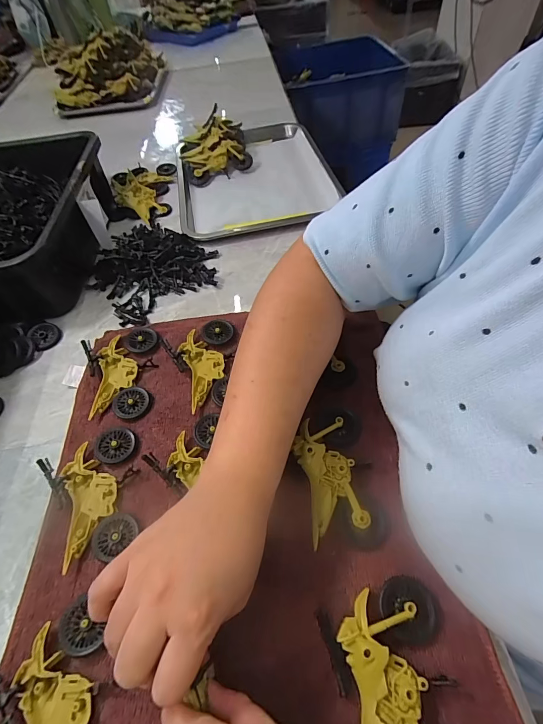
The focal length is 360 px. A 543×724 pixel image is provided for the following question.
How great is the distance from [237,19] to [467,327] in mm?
1731

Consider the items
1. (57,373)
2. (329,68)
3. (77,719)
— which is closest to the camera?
(77,719)

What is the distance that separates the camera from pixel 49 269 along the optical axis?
44.6cm

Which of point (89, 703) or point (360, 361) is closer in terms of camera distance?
point (89, 703)

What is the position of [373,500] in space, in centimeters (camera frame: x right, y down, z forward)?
(8.3, 11.2, 29.1)

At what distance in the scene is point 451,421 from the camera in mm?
233

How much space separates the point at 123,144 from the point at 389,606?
1245 mm

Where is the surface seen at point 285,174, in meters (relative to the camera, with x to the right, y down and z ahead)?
(0.026, -0.342, 0.653)

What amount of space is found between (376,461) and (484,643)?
0.435ft

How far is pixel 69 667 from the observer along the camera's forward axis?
24.8 centimetres

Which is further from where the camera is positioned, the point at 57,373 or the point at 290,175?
the point at 290,175

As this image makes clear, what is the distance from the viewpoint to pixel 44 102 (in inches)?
47.74

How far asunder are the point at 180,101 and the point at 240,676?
1199 millimetres

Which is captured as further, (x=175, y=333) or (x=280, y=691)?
(x=175, y=333)

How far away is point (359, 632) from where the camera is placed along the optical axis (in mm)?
233

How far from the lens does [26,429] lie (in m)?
0.382

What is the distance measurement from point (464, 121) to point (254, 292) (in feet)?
0.994

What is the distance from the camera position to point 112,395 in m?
0.380

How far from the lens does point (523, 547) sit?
191 mm

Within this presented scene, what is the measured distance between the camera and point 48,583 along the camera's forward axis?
0.930 feet

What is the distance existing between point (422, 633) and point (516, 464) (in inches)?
5.32

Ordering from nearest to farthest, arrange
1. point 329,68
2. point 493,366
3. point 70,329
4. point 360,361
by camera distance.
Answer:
point 493,366
point 360,361
point 70,329
point 329,68

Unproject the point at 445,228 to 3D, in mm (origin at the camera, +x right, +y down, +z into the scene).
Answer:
(116, -89, 238)
